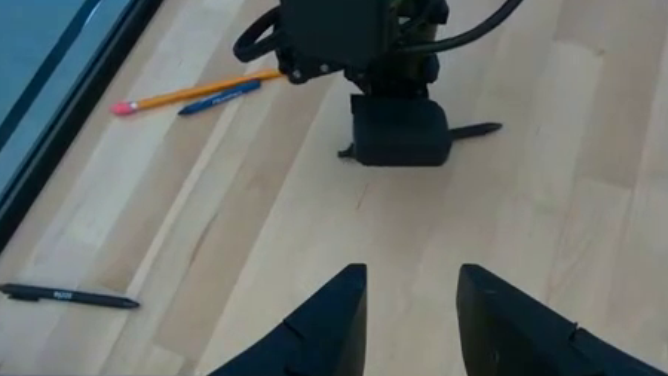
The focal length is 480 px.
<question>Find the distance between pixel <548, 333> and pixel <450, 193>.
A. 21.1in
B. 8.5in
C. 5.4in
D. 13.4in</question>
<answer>D</answer>
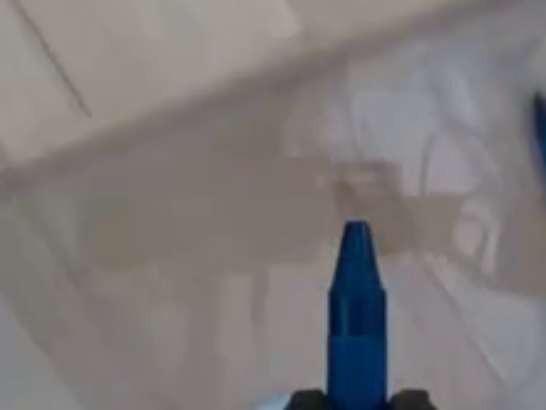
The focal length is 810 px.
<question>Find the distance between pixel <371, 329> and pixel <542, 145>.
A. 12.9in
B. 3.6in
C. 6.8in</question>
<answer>C</answer>
